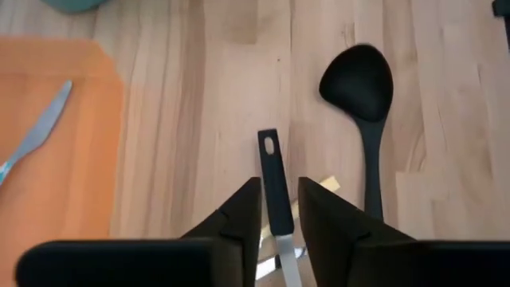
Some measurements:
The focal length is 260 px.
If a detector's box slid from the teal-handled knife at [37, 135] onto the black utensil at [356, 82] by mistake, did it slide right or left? Right
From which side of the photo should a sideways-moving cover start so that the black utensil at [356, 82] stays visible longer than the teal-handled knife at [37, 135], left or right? Left
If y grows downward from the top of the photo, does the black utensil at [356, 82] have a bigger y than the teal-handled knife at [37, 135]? No
